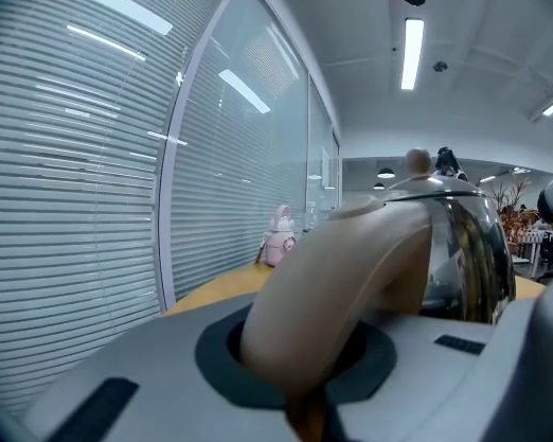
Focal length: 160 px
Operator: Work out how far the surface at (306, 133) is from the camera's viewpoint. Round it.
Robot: Approximately 128 centimetres.
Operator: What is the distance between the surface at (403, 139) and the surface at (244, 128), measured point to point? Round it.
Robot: Roughly 346 centimetres in a straight line.
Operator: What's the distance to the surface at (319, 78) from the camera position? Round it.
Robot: Roughly 153 centimetres.
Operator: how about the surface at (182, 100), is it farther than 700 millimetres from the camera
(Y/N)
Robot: N.
